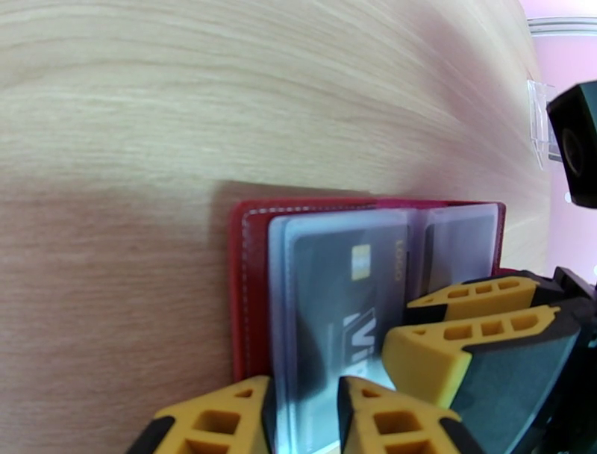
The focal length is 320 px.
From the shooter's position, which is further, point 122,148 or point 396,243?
point 396,243

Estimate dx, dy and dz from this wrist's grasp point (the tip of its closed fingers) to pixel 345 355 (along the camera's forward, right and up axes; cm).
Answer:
(1.3, 1.3, 0.6)

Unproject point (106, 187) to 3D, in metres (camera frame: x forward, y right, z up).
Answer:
(0.061, -0.045, 0.011)

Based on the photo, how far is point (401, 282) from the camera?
0.387 feet

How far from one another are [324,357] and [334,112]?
0.081 meters

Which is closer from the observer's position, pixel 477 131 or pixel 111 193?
pixel 111 193

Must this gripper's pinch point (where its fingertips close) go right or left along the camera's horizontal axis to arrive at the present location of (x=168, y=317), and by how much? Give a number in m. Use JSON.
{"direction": "left", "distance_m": 0.037}

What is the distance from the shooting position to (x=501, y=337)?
75mm

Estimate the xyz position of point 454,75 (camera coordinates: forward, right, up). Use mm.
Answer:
(154, 92, 95)

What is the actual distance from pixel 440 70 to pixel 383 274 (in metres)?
0.120

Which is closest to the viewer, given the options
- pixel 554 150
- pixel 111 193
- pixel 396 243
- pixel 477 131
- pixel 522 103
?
pixel 111 193

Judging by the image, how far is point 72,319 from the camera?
0.189ft

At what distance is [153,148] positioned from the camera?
0.221 feet

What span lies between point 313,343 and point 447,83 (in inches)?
6.06

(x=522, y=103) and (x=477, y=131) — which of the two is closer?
(x=477, y=131)

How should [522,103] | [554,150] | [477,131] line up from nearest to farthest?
[477,131] < [522,103] < [554,150]

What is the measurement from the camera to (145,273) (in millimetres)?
70

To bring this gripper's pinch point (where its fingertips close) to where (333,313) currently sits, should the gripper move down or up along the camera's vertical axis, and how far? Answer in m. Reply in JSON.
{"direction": "up", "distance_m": 0.023}

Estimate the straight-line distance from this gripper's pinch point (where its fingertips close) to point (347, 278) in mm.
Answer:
37

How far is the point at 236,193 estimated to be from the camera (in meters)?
0.083

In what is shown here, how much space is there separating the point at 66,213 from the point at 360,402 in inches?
3.39

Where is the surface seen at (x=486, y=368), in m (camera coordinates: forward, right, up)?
(0.070, 0.051, -0.038)

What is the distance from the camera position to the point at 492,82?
203mm

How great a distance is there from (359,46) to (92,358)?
13.6cm

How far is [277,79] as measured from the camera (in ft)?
0.281

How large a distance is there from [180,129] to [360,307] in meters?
0.079

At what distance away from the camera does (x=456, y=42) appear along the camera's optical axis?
0.516ft
